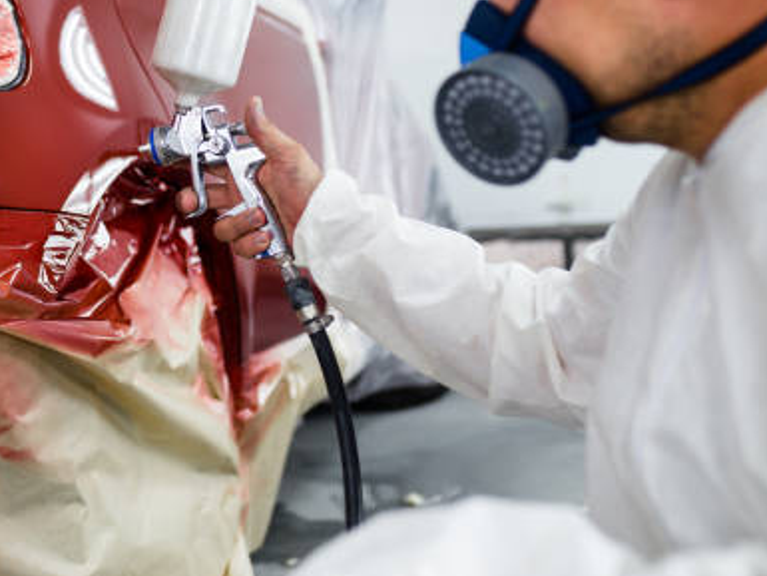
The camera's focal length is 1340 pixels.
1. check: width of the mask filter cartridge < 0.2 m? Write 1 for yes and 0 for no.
1
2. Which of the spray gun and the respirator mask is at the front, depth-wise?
The respirator mask.
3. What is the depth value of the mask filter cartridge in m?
~0.884 m.
